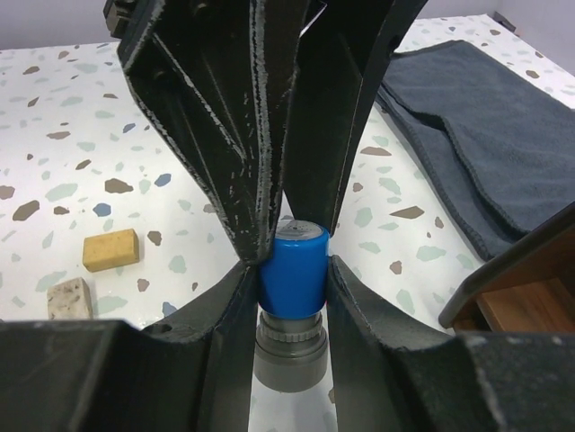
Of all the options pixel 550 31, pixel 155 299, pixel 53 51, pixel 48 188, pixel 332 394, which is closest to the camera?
pixel 332 394

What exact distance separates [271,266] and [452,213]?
194mm

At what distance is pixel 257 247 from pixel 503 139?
0.291 meters

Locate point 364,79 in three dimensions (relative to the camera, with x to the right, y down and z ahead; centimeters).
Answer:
(2.4, -5.0, 12.4)

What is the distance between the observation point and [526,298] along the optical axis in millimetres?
176

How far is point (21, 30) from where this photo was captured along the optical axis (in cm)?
44.7

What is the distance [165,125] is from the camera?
0.399 feet

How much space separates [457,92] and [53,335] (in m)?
0.408

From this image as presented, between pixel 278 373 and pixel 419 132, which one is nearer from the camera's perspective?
pixel 278 373

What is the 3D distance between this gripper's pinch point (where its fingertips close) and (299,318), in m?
0.026

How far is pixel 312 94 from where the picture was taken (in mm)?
136

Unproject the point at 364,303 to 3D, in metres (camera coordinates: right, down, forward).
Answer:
(0.018, 0.021, 0.092)

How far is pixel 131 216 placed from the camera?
0.266 meters

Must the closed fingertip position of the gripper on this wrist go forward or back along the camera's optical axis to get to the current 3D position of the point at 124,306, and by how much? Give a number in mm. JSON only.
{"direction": "forward", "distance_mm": 70}

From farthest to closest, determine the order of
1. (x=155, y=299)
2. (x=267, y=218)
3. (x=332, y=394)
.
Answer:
(x=155, y=299) > (x=267, y=218) > (x=332, y=394)

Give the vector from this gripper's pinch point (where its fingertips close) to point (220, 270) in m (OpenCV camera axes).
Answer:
(-0.048, 0.015, 0.089)

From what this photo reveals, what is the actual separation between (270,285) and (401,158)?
0.226 metres

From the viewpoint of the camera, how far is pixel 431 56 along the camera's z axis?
41.5 cm

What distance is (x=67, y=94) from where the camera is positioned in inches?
14.63

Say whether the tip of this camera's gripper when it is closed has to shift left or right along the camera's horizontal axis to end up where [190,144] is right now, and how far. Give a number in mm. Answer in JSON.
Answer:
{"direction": "left", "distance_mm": 35}

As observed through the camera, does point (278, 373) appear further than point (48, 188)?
No

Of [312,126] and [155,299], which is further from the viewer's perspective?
[155,299]

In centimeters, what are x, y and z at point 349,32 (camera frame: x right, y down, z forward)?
(1.9, -6.6, 12.3)

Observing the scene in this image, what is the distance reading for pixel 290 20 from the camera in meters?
0.091

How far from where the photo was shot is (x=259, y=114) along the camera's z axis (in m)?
0.099

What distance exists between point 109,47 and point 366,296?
49.2 centimetres

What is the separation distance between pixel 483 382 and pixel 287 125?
0.088m
